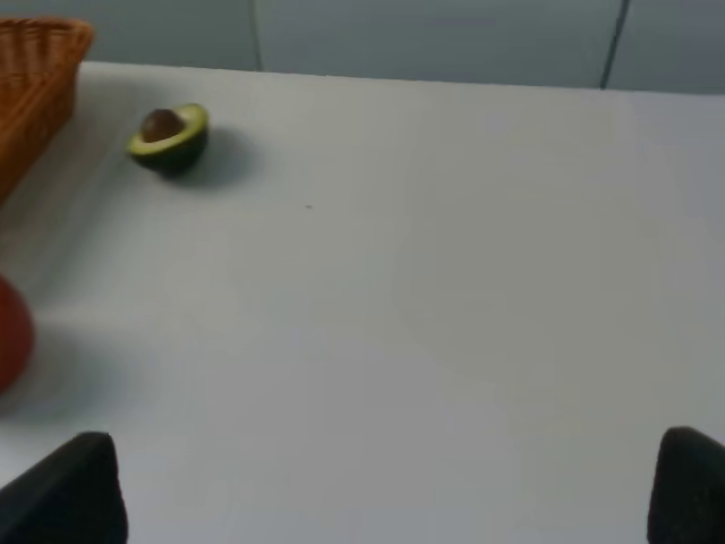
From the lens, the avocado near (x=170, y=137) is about 545 mm away.
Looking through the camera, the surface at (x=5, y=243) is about 504 mm away.
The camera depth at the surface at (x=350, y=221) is 525 mm.
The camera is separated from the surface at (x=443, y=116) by 612 mm.
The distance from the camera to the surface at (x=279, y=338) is 454 mm.
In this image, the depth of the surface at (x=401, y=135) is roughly 594 mm.
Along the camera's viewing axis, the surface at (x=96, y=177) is 554 mm out.
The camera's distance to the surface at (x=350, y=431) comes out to 409 mm.
